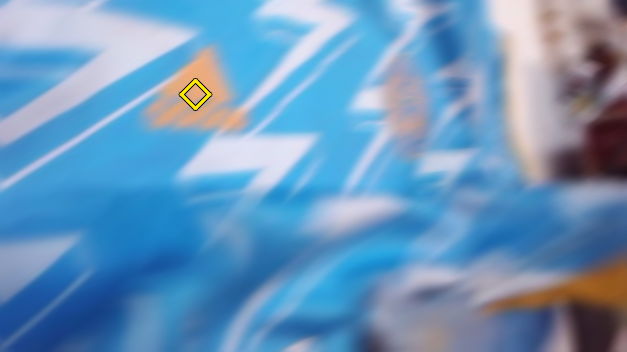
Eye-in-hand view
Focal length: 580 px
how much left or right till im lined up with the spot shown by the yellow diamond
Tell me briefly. My estimate is 0.035 meters to the left.
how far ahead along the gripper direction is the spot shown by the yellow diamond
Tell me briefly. Approximately 0.137 meters.
